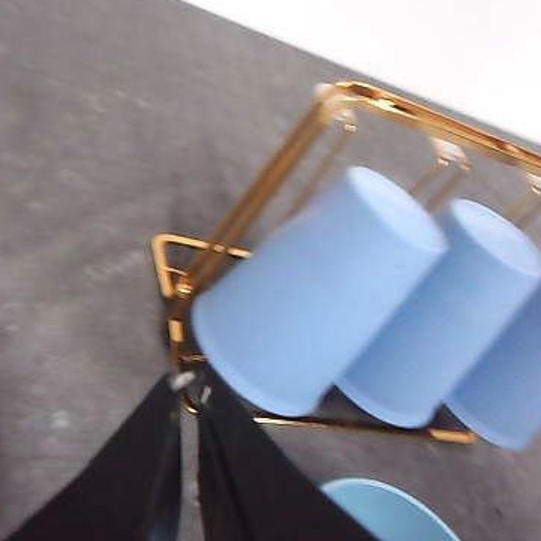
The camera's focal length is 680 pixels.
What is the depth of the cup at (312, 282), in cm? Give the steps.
True size ~ 6.8 cm
Edge pixels: (268, 238), (370, 340)
Size in pixels = sqrt((370 - 268)**2 + (340 - 238)**2) = 144 px
Distance from the camera = focal length * true size / size in pixels = 680 * 6.8 / 144 = 32.1 cm
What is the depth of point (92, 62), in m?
0.555
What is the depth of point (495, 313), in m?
0.337
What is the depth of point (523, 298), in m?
0.339
